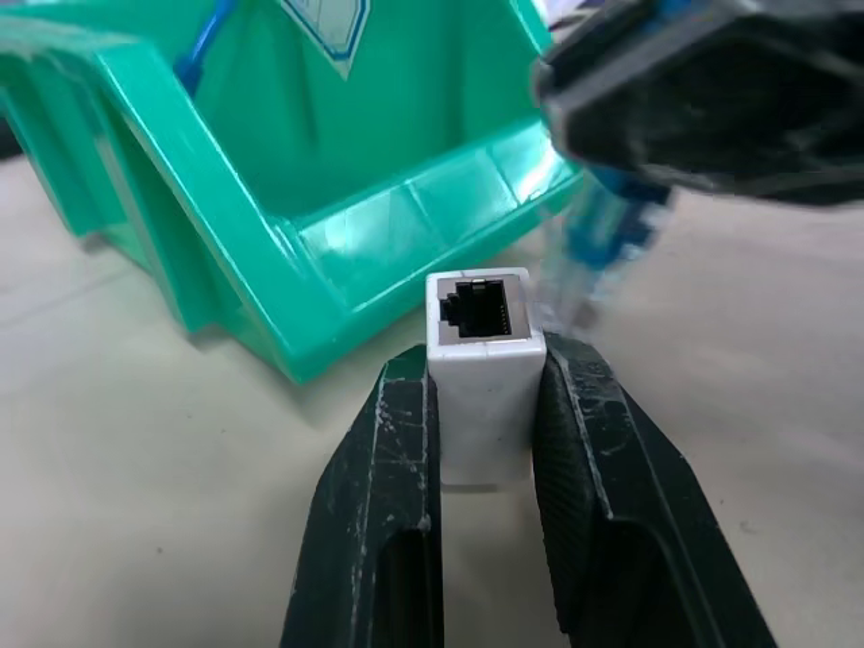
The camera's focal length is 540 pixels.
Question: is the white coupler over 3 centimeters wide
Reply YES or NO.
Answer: NO.

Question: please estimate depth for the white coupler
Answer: Around 8 centimeters.

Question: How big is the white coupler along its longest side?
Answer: Around 4 centimeters.

